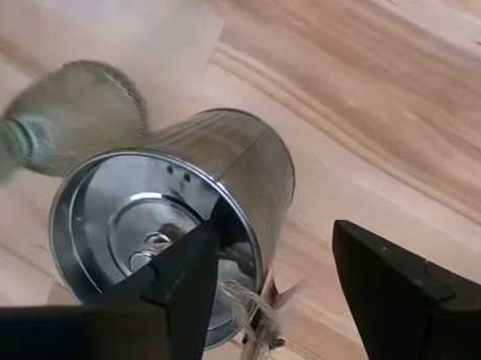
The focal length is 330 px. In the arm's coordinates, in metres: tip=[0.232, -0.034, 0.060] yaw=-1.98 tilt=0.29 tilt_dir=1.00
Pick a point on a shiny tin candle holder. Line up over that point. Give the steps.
Shiny tin candle holder: pixel (171, 221)
Going straight down, the gripper lands at: (309, 169)
Gap right in the picture ≈ -0.038 m
Gap up in the picture ≈ 0.001 m
Picture right, in the arm's axes = (cos(yaw), sin(yaw)) = (cos(-1.98), sin(-1.98)) = (-0.398, -0.917)
Picture up, in the arm's axes = (-sin(yaw), cos(yaw)) = (0.917, -0.398)
Move = gap right · picture right + gap up · picture up = -0.038 · (-0.398, -0.917) + 0.001 · (0.917, -0.398) = (0.016, 0.034) m
Goal = tip + move = (0.232, -0.034) + (0.016, 0.034) = (0.248, 0.000) m
Distance to move = √(0.016² + 0.034²) = 0.038 m
Already lined up (within 0.02 m)? 0.038 ≥ 0.02, so no
